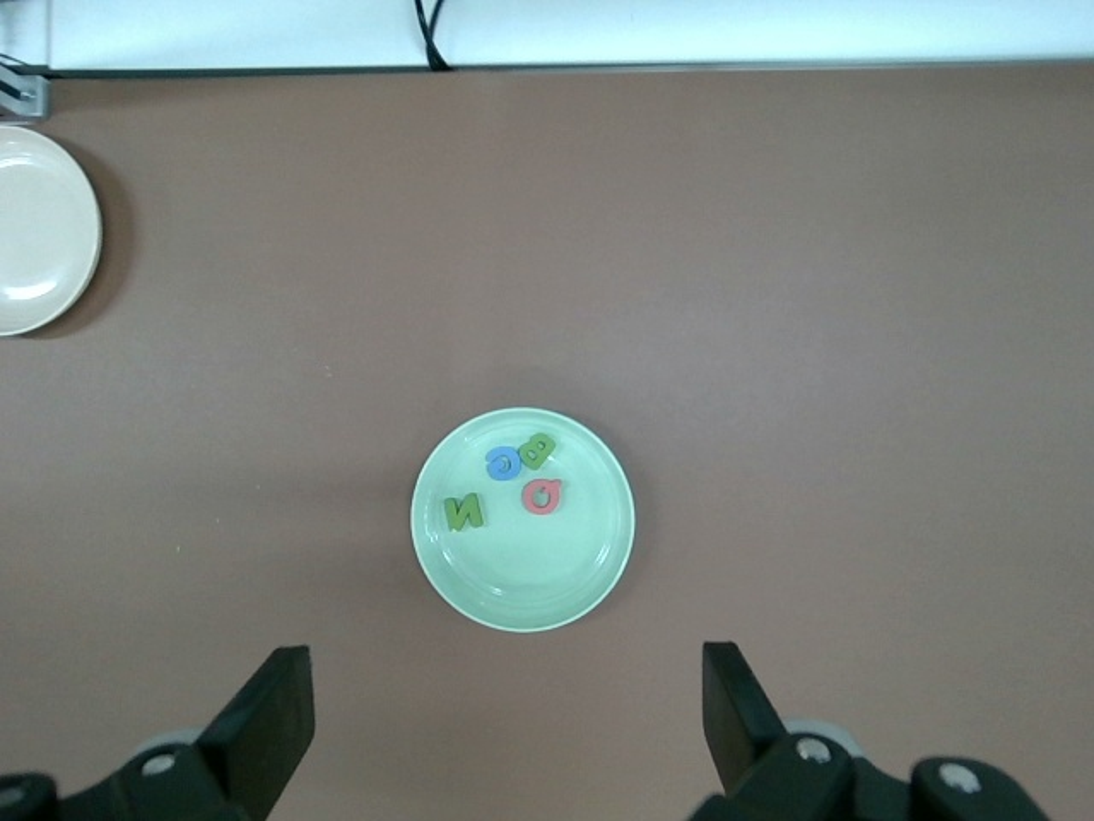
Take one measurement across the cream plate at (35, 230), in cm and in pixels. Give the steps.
True size ≈ 17.6 cm
Edge pixels: (51, 139), (51, 322)
Size in the image = 322 - 139 = 183 px
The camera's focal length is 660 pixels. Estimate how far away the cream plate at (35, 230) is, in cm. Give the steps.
Depth = focal length × true size / size in the image = 660 × 17.6 / 183 = 63.5 cm
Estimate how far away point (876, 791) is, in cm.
10.0
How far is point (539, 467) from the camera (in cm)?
60.1
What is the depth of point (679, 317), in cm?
59.8
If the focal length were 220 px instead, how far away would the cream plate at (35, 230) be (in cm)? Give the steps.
Depth = focal length × true size / size in the image = 220 × 17.6 / 183 = 21.2 cm
